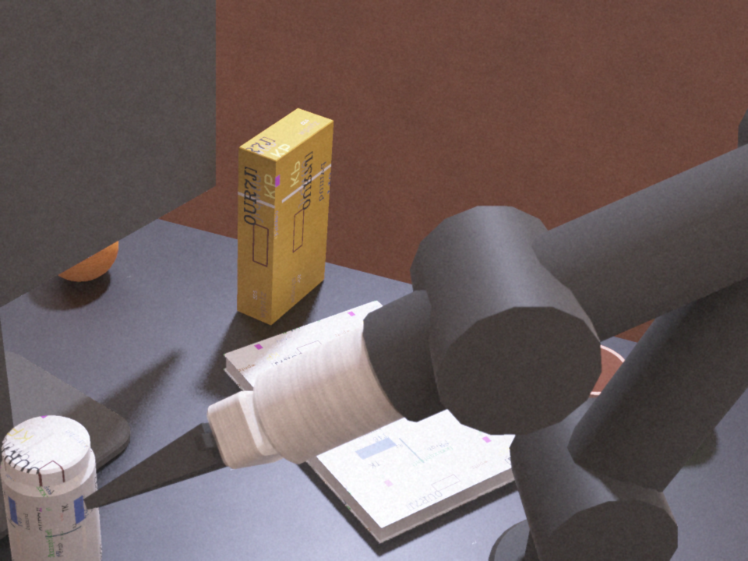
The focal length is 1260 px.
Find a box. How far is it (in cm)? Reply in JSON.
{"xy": [283, 214], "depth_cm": 108.8}
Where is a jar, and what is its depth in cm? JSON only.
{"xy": [50, 491], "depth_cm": 81.6}
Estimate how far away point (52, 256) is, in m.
0.958
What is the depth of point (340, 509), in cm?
96.0
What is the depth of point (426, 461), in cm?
98.4
